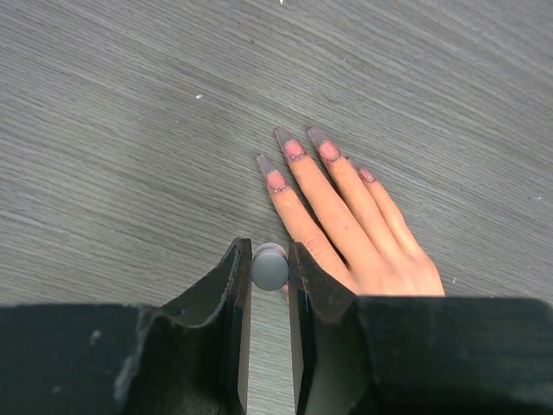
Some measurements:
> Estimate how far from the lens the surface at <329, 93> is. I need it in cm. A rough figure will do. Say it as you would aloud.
twenty centimetres
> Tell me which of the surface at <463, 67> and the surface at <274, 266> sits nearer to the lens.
the surface at <274, 266>
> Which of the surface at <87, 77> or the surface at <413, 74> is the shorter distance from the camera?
the surface at <87, 77>
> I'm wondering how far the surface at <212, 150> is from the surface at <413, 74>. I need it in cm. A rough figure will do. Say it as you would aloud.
thirteen centimetres
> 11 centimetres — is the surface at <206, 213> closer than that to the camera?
no
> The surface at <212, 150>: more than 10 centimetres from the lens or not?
yes
